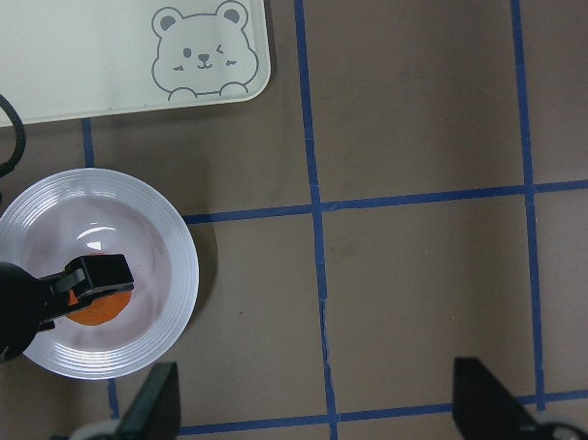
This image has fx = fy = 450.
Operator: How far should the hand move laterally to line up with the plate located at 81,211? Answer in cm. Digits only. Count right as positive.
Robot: -22.3
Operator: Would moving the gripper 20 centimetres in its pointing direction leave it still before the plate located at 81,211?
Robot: yes
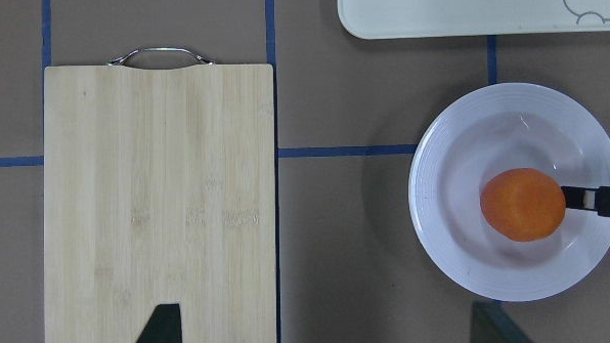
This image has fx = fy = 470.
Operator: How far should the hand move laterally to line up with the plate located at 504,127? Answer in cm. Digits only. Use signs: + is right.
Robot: +21.7
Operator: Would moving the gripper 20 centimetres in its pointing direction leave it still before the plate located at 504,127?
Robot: yes
